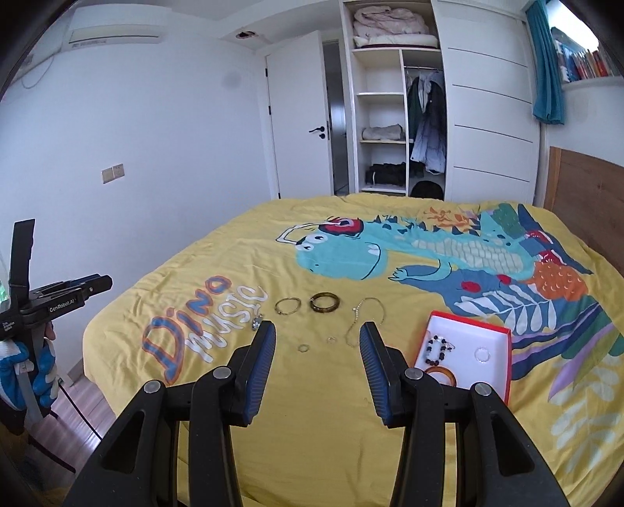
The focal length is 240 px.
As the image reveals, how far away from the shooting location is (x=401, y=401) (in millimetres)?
68

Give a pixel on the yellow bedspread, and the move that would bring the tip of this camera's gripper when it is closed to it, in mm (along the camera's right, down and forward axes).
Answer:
[312,429], offset (-9, 233, 203)

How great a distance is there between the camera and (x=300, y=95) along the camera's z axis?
5.935 ft

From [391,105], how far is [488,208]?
1.31 metres

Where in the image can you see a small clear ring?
[483, 354]

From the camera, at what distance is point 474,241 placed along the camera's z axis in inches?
31.66

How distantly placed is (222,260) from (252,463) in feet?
2.34

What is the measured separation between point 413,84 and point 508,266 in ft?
4.81

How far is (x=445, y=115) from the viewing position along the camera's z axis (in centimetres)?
122.5

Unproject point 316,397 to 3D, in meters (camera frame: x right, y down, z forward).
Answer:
(-0.001, 0.236, 0.389)

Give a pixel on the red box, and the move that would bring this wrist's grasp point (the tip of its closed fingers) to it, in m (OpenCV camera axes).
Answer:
(495, 332), offset (0.402, 0.112, 0.290)

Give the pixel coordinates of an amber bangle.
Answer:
[443,374]

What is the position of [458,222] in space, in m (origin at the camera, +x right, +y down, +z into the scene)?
(0.658, -0.204, 0.974)

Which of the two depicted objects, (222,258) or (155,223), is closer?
(222,258)

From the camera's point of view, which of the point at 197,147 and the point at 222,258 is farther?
the point at 197,147

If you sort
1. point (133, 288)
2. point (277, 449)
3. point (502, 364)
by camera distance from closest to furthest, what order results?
1. point (277, 449)
2. point (502, 364)
3. point (133, 288)

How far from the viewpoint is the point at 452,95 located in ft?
3.59

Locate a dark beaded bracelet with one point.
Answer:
(438,348)

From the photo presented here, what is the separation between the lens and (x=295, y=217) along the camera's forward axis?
3.910ft

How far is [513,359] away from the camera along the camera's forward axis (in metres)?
0.36

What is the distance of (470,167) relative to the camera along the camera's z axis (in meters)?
1.30

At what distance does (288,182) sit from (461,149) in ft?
5.74
